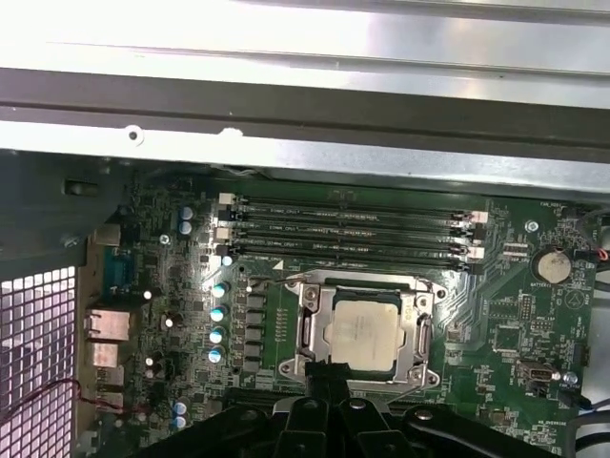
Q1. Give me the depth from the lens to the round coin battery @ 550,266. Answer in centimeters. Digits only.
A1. 23.2

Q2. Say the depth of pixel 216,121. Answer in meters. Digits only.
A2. 0.088

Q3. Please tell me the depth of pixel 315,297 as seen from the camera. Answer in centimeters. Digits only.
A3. 23.7

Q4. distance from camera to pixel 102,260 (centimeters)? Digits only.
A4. 22.9

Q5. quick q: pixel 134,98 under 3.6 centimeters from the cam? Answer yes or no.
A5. No

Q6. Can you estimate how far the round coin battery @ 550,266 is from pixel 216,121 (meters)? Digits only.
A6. 0.230

